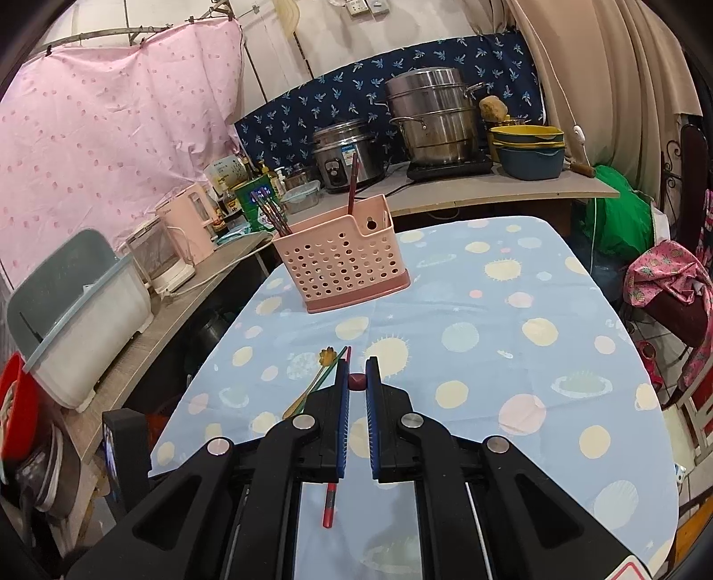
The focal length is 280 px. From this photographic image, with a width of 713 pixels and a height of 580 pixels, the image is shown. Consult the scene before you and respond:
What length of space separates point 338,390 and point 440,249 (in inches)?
18.37

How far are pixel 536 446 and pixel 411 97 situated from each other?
34.34 inches

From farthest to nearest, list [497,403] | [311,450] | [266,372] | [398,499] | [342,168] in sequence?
[342,168], [266,372], [497,403], [398,499], [311,450]

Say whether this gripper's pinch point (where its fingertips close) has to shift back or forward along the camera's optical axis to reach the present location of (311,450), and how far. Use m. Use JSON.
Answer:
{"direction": "back", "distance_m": 0.061}

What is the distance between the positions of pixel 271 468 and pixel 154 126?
1265 mm

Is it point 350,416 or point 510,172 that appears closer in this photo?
point 350,416

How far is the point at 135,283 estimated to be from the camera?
1.642 feet

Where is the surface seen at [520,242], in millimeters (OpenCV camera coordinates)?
(302, -108, 445)

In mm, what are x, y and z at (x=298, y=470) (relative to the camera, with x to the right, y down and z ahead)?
(-16, 45, 61)

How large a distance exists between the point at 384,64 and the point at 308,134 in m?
0.498

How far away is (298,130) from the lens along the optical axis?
1126mm

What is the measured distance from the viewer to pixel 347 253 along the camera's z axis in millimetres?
417

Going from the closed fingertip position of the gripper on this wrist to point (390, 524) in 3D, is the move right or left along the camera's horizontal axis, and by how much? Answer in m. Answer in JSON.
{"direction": "right", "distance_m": 0.026}

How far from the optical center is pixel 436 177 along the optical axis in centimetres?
80.0

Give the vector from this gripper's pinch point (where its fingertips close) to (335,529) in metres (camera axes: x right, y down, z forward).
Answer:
(-0.022, 0.171, 0.057)

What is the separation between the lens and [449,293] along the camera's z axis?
39.6 centimetres

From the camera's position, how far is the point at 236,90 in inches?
41.05

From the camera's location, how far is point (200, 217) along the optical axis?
0.792 meters

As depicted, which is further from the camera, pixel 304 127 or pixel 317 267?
pixel 304 127

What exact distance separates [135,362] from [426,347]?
55.7 cm

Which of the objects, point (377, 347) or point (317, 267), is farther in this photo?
point (317, 267)

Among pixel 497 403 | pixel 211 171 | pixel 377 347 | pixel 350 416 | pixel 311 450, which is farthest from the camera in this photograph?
pixel 211 171

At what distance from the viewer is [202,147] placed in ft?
3.249

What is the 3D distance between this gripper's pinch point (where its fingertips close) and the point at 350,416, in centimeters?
18.6

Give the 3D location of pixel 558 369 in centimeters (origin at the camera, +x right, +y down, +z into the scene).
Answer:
(21.5, 7.5, 23.3)

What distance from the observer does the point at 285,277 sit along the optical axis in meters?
0.650

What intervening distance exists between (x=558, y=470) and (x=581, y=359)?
13.1 centimetres
